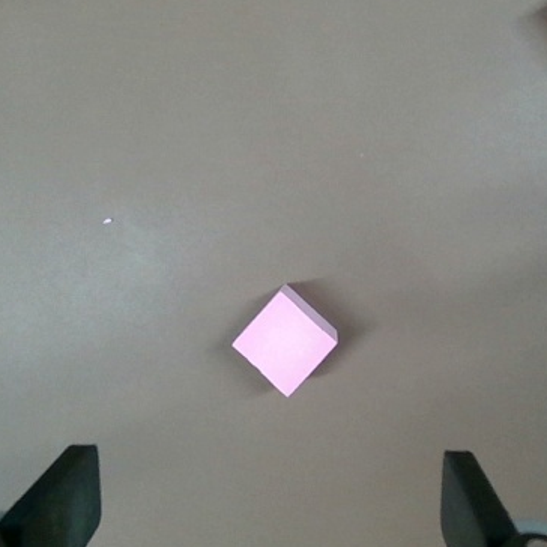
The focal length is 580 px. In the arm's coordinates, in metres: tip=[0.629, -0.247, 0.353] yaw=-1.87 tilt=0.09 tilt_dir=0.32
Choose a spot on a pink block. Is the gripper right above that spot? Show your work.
Pink block: pixel (289, 337)
Where the gripper would land: (316, 333)
Error right in the picture ≈ -0.022 m
Error up in the picture ≈ -0.004 m
Picture right, in the arm's axes = (cos(yaw), sin(yaw)) = (cos(-1.87), sin(-1.87)) = (-0.295, -0.956)
Picture up, in the arm's axes = (-sin(yaw), cos(yaw)) = (0.956, -0.295)
Move = error right × picture right + error up × picture up = -0.022 × (-0.295, -0.956) + (-0.004) × (0.956, -0.295) = (0.003, 0.022) m
Target = tip + move = (0.629, -0.247) + (0.003, 0.022) = (0.632, -0.225) m
Length of the move = √(0.003² + 0.022²) = 0.022 m
Lined up (within 0.02 m)? 0.022 ≥ 0.02, so no
